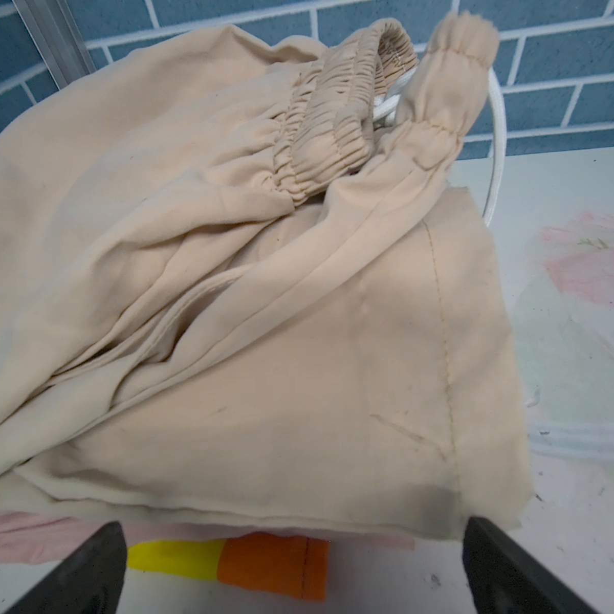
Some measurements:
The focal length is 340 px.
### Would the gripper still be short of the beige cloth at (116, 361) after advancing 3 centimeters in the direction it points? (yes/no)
Yes.

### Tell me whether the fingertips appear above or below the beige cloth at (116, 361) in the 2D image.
Below.

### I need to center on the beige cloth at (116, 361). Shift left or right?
Left.

